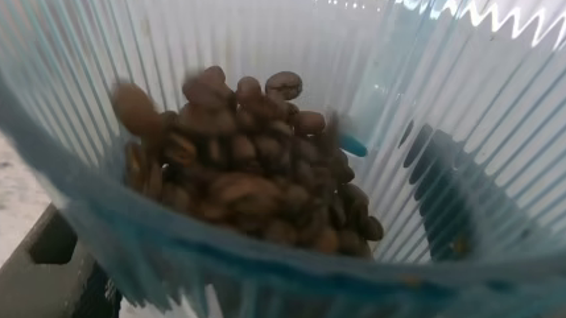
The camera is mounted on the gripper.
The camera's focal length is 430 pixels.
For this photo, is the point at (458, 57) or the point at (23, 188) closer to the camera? The point at (458, 57)
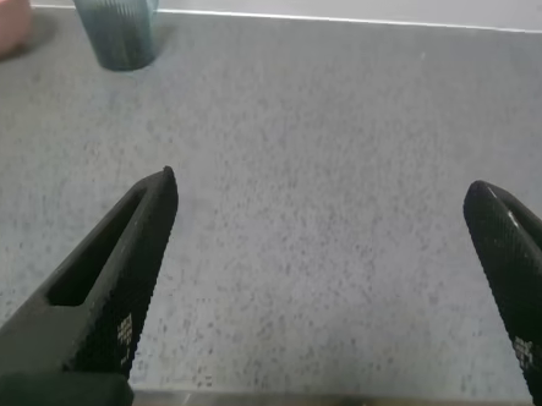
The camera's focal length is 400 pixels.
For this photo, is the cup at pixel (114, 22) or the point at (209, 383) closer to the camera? The point at (209, 383)
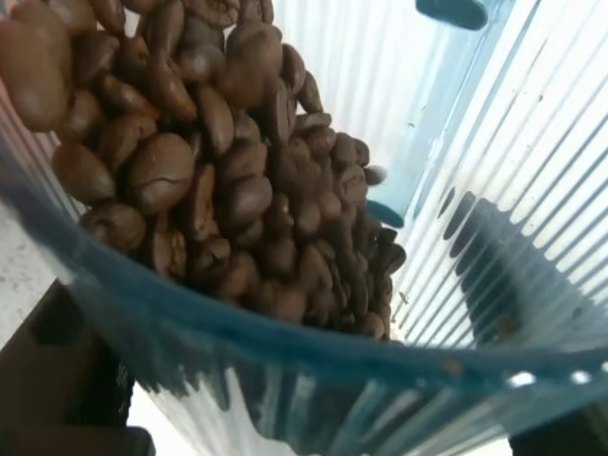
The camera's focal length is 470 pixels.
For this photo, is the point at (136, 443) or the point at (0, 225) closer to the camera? The point at (136, 443)
